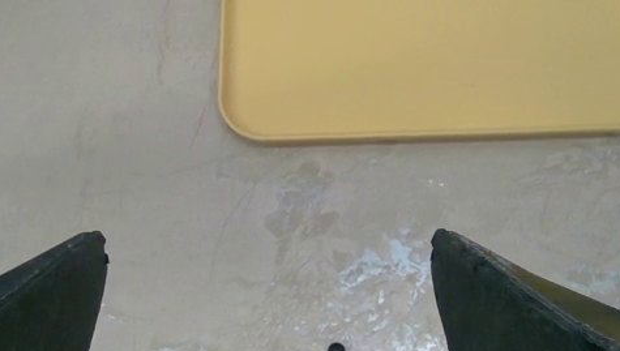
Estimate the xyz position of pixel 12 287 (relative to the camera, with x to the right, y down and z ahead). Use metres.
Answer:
(-0.053, 0.020, 0.097)

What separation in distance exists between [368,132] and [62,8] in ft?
0.879

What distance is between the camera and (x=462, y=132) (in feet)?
1.295

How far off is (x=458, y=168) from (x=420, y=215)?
0.141 feet

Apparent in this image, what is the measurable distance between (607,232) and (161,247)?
0.292 metres

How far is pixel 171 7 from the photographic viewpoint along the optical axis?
0.443 metres

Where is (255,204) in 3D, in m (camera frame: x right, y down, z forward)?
(-0.038, 0.019, 0.386)

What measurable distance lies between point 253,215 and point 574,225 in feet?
0.689

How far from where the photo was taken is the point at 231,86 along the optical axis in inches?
16.33

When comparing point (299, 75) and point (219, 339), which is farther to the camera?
point (299, 75)

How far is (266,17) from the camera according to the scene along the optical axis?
43.5 centimetres

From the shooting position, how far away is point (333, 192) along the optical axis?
0.389m

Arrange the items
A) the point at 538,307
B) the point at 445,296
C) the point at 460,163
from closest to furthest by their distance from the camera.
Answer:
1. the point at 538,307
2. the point at 445,296
3. the point at 460,163

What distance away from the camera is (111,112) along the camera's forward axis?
41.1 centimetres

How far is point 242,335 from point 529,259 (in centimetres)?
19.0

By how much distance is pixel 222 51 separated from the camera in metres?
0.418

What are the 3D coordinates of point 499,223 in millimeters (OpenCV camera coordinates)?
(123, 32, 380)

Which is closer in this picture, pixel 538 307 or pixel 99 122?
pixel 538 307

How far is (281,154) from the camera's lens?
0.398m

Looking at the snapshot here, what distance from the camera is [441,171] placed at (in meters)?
0.393

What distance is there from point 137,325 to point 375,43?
0.261m

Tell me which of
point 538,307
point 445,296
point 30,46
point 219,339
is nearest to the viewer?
point 538,307
